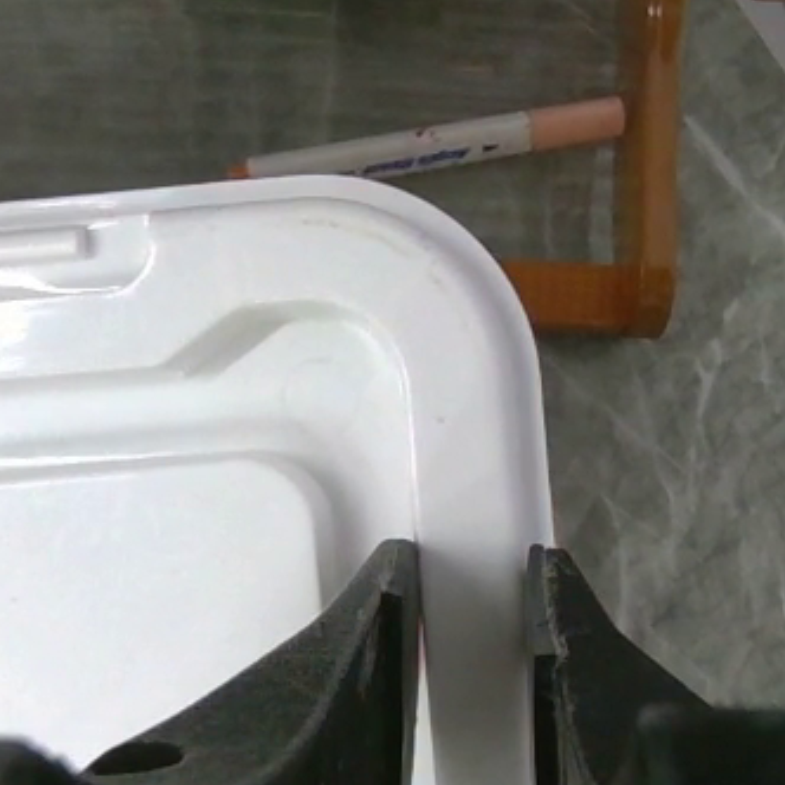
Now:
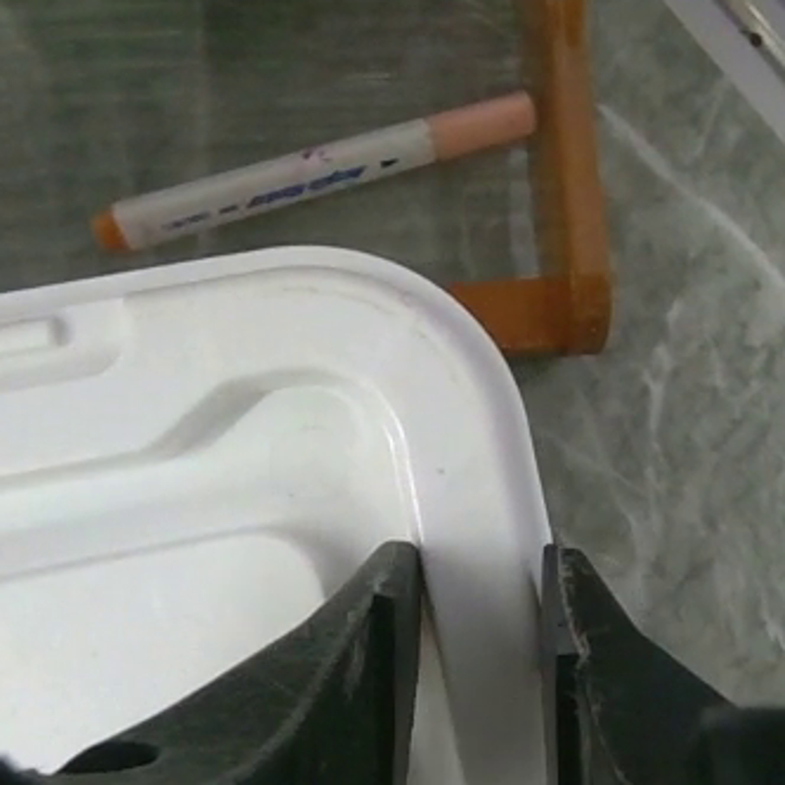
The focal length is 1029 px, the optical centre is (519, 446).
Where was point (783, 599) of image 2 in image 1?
out of view
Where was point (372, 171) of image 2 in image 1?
[474, 153]
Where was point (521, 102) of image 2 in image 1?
[614, 106]
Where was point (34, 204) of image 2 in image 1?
[174, 153]
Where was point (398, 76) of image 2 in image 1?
[505, 72]
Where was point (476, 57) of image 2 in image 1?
[577, 62]
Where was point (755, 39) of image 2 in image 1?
out of view
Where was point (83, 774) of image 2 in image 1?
on the gripper
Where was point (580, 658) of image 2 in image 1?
on the gripper
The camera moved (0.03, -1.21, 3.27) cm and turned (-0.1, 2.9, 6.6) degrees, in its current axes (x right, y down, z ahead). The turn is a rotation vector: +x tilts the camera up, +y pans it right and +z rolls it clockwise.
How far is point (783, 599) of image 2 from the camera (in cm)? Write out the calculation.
Same point in image 1: out of view, so can't triangulate
Depth ≈ 31.2 cm
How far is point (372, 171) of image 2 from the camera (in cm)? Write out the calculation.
Same point in image 1: (474, 153)
Lens distortion: small
Without the rotation = (474, 153) rotated by (0.1, -2.9, -6.6) degrees = (388, 160)
Shift in x = 388 - 372 = 16 px
Pixels from centre = 388 - 519 = -131 px
Depth = (focal length × move right - pixels from centre × move ahead) / shift = (1029 × 0.03 - (-131) × 3.27) / 16 = (30.87 - (-428.37)) / 16 = 459.24 / 16 = 28.7 cm
